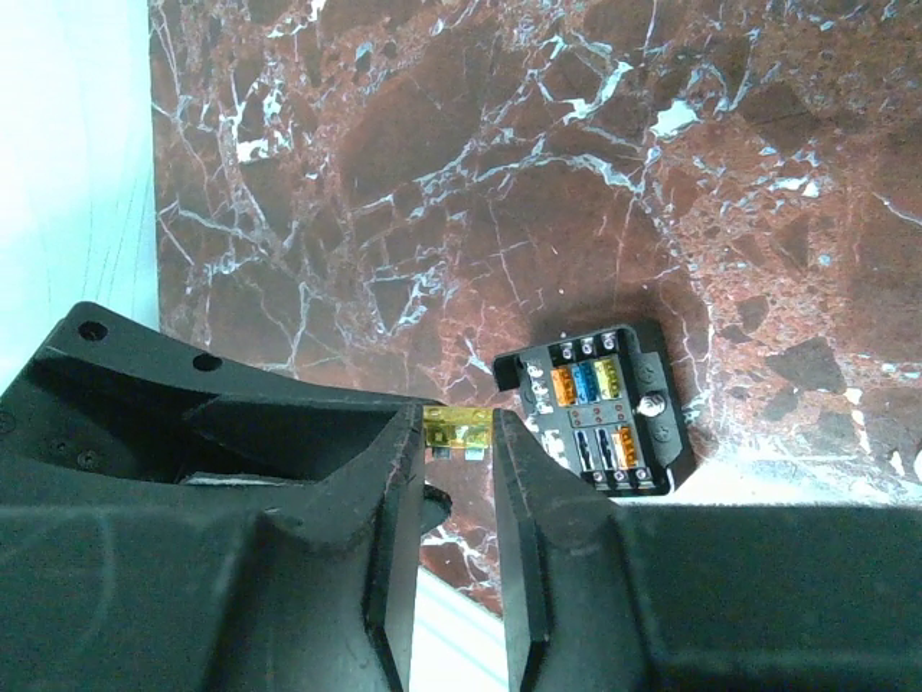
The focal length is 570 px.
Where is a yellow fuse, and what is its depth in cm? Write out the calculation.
Position in the image: (562, 378)
Opposite edges: (559, 367), (569, 405)
Apparent size = sqrt((569 - 559)^2 + (405 - 367)^2) = 39 px
Physical size: about 2.0 cm
Depth = focal length * physical size / apparent size = 570 * 2.0 / 39 = 29.2 cm
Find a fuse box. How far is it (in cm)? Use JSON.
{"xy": [600, 400], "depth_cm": 28.3}
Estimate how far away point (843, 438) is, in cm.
24.0
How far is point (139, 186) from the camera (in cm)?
63.1
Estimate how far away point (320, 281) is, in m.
0.459
